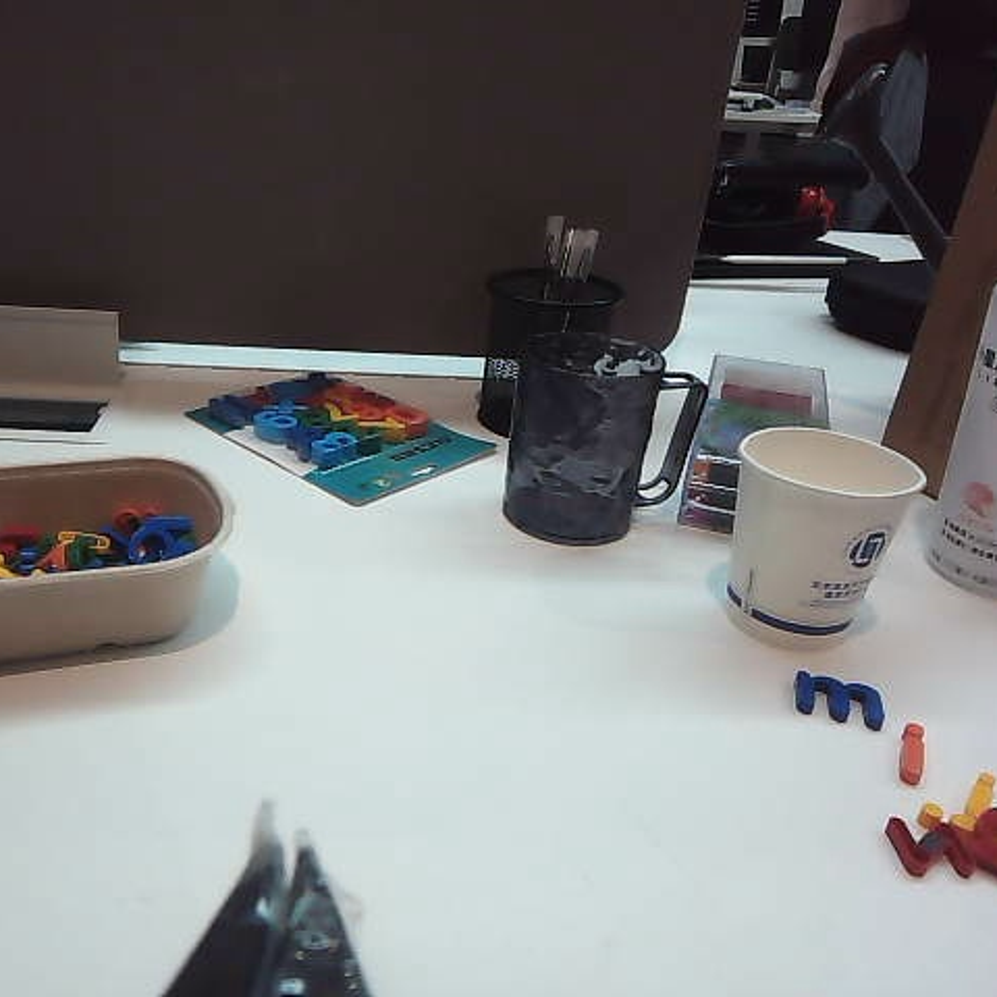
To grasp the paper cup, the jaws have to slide right.
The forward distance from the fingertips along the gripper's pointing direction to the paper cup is 0.275m.
